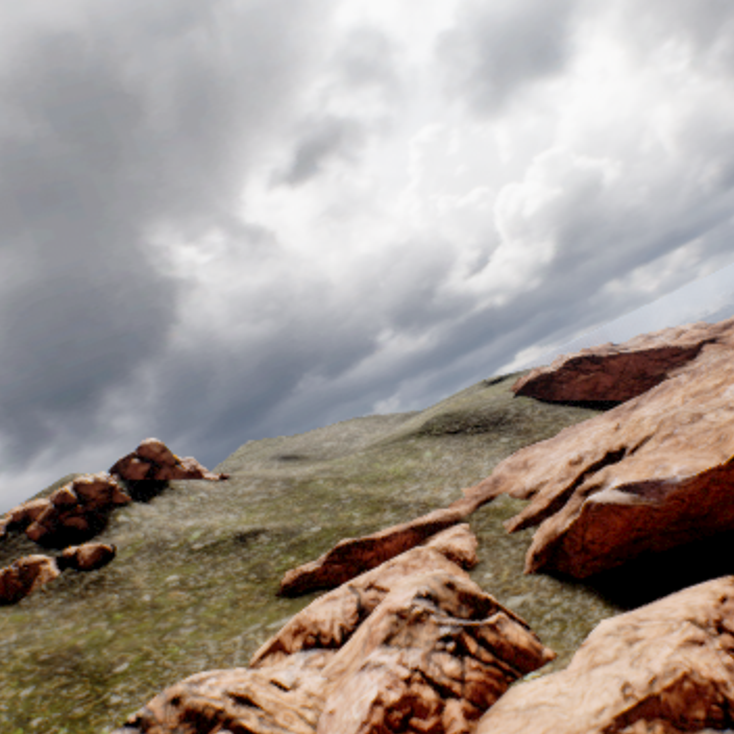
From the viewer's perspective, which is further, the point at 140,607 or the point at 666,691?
the point at 140,607

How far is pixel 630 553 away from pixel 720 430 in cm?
1317

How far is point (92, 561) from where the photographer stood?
70134 millimetres

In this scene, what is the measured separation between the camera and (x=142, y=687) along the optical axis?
4799 centimetres

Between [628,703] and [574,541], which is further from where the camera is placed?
[574,541]

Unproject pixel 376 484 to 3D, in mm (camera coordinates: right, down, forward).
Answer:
(1296, 14237, 78945)

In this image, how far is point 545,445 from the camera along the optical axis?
74.0 m

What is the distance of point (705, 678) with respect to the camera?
3019 centimetres

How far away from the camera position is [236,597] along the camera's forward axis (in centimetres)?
5978

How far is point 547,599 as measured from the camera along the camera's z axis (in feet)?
152

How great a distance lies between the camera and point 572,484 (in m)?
57.7

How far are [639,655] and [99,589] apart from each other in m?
52.7

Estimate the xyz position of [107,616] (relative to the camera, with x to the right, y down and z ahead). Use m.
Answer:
(-23.17, 22.62, 61.01)

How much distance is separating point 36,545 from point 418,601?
5510 cm

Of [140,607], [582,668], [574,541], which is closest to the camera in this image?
[582,668]

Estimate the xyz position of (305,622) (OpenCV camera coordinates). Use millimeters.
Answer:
(-4193, 18062, 46930)

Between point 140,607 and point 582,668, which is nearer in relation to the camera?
point 582,668

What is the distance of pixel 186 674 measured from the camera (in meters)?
48.3

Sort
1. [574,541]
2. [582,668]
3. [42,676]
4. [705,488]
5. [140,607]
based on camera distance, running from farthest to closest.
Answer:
[140,607]
[42,676]
[574,541]
[705,488]
[582,668]

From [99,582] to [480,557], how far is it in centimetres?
3841

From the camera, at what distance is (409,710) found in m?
33.7

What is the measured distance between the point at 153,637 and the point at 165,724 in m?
21.9

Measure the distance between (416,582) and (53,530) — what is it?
51859mm
